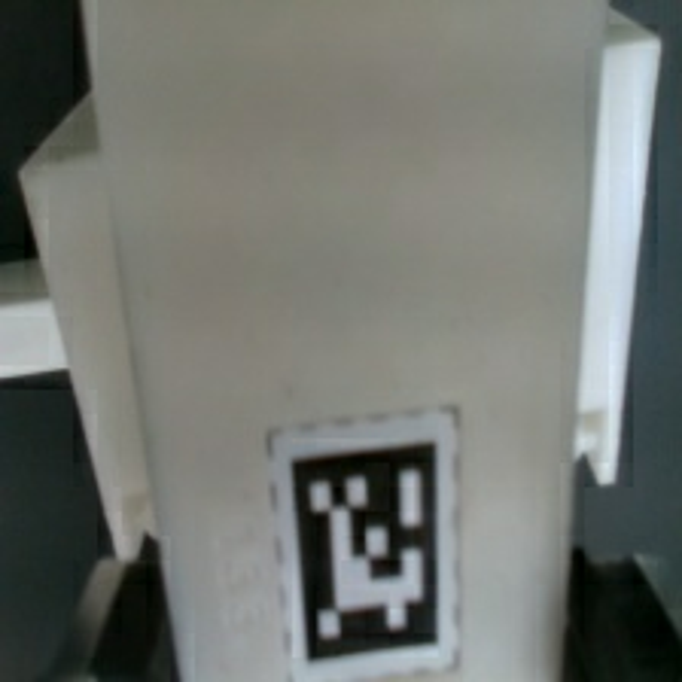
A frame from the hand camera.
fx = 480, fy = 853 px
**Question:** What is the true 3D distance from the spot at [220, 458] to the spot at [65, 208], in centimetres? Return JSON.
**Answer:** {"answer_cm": 6.1}

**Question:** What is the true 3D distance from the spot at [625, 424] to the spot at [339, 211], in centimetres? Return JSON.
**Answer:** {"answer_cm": 27.4}

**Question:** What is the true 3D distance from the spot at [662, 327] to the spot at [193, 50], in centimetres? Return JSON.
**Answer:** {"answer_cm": 27.8}

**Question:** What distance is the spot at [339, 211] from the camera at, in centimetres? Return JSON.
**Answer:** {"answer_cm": 5.8}

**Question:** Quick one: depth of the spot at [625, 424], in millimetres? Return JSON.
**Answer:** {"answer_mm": 277}

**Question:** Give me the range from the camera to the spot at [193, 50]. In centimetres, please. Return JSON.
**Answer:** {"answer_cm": 5.3}

